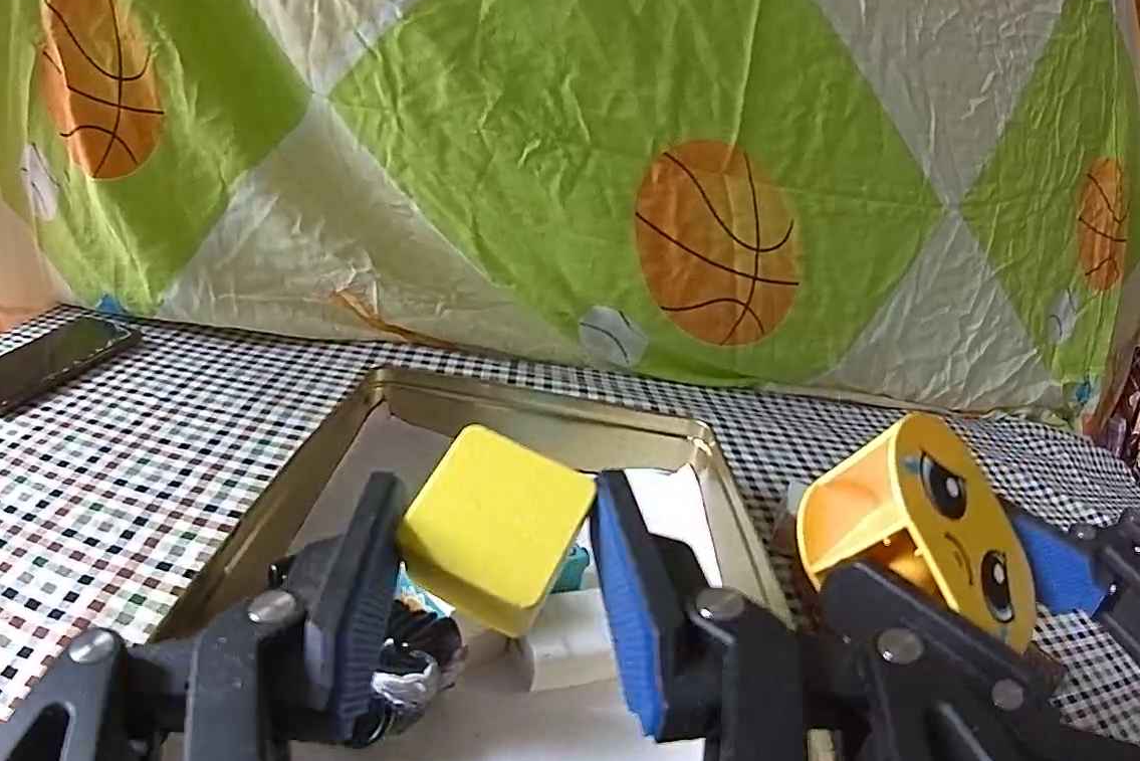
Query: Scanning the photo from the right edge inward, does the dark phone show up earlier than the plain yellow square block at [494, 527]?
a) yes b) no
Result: b)
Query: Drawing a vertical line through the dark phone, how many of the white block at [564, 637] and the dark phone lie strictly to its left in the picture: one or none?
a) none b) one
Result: a)
